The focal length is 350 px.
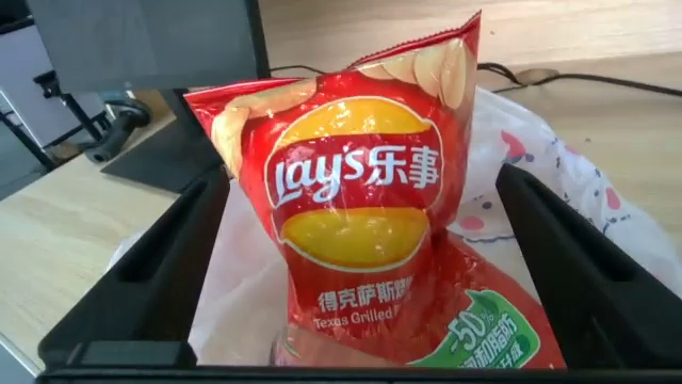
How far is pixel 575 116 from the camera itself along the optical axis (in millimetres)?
294

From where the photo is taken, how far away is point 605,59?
13.78 inches

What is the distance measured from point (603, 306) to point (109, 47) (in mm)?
474

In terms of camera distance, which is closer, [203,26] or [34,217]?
[203,26]

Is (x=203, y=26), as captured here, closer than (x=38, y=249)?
Yes

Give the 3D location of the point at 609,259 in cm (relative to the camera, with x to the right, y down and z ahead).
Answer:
(6.4, 1.6, 8.0)

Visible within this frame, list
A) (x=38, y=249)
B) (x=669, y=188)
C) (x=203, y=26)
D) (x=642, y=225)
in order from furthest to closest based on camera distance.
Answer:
(x=38, y=249), (x=203, y=26), (x=669, y=188), (x=642, y=225)

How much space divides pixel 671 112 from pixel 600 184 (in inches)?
6.58

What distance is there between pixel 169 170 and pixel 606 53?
1.621 ft

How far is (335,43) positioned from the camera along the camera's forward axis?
481mm

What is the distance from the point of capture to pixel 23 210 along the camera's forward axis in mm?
487

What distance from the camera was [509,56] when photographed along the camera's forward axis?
1.287 ft

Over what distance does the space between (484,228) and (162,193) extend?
1.119 feet

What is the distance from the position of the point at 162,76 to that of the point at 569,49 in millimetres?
420

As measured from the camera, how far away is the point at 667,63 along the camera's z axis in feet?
1.037

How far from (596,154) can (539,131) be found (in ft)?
0.311

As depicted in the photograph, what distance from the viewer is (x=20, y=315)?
0.299 m

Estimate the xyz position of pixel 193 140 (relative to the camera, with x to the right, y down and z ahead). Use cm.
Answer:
(-18.9, -6.9, 45.6)

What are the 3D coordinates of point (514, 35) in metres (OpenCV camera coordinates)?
(0.194, -0.172, 0.376)

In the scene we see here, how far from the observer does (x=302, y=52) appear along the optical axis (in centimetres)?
51.8

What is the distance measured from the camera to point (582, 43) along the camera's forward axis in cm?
35.3

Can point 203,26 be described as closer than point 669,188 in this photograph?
No

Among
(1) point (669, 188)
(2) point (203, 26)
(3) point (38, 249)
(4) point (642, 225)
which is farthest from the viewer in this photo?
(3) point (38, 249)
